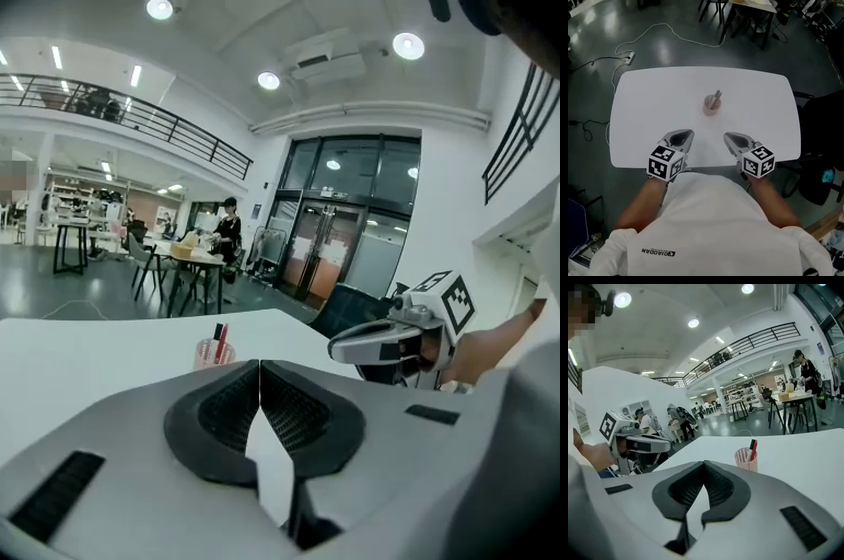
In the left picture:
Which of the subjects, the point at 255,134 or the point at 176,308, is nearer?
the point at 176,308

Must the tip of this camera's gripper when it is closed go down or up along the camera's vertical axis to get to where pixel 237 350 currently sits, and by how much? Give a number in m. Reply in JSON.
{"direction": "down", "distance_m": 0.178}

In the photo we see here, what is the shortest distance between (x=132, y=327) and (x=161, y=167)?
4855 mm

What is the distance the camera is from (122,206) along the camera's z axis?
261.6cm

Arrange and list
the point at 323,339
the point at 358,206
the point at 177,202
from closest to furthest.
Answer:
the point at 323,339 → the point at 358,206 → the point at 177,202

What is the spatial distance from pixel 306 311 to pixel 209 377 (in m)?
3.661

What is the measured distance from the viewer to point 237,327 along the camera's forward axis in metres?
0.634

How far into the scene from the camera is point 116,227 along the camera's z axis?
9.055 feet

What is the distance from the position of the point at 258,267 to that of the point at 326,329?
370.2 cm

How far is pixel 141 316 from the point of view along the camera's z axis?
1.401 meters

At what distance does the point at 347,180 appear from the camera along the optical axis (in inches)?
140.82

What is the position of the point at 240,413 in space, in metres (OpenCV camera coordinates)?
(-0.021, 0.078, 0.078)

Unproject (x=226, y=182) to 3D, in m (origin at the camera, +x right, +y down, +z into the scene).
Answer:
(-1.508, -2.888, 4.305)

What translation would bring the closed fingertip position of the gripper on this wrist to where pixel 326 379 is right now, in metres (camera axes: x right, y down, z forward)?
(0.033, 0.000, -0.030)

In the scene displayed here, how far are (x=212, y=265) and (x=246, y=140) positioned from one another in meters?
4.991

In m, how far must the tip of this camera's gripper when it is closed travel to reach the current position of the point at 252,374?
0.021

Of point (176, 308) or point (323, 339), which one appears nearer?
point (323, 339)

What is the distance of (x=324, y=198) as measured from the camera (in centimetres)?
375.9

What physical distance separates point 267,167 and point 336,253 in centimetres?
331.5

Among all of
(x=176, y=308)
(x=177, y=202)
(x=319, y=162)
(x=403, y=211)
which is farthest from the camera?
(x=177, y=202)

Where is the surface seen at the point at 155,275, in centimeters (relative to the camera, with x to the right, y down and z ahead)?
(-196.6, -7.7, 217.2)

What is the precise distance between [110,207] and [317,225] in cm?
508.8

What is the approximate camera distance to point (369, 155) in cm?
323.8

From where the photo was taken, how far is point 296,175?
14.293 ft

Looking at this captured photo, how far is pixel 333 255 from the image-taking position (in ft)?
12.244

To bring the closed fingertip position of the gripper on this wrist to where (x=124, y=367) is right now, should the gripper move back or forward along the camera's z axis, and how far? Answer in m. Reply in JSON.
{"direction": "forward", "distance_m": 0.143}

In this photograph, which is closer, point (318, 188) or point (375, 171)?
point (375, 171)
